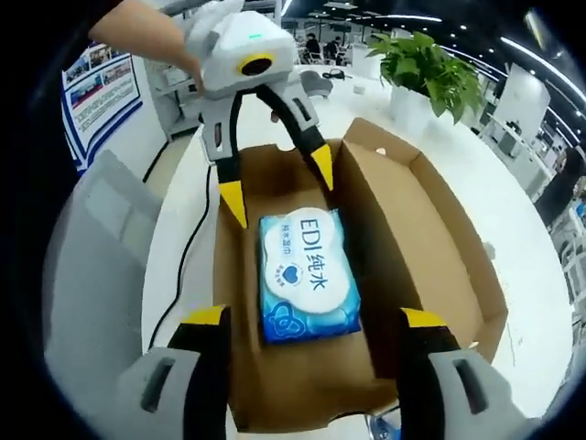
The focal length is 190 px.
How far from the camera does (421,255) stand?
6.18 inches

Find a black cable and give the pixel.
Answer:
(180,266)

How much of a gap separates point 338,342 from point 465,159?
629mm

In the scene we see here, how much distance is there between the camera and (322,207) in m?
0.285

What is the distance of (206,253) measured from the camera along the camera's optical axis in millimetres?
237

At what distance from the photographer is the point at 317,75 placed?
544 millimetres

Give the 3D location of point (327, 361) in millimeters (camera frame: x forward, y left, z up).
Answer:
(167, -21, -146)

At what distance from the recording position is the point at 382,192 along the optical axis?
19.1cm

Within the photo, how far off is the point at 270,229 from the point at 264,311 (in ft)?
0.262

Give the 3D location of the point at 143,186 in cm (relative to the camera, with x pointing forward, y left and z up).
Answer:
(25.7, 30.6, 7.1)

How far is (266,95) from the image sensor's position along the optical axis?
0.149 meters

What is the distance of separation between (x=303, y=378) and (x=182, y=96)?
114.20 inches

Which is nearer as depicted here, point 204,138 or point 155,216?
point 204,138

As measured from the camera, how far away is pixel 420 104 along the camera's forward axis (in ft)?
1.305

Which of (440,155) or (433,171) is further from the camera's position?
(440,155)

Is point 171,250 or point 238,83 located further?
point 171,250

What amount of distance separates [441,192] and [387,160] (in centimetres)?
9.9

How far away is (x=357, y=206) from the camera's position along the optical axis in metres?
0.218
